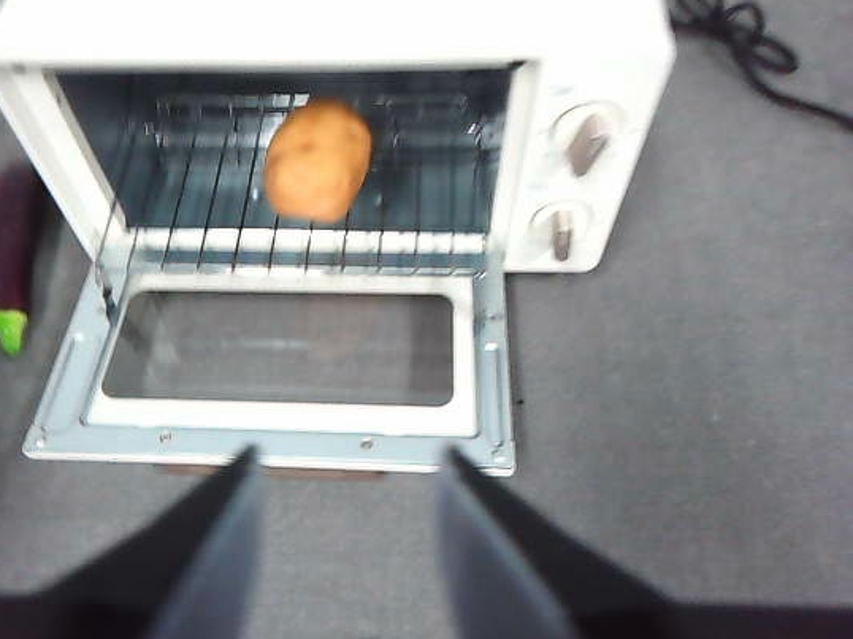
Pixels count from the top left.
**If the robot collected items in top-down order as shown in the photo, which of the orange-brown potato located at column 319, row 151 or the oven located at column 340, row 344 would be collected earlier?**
The orange-brown potato

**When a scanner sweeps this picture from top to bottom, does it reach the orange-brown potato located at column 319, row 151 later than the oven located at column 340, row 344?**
No

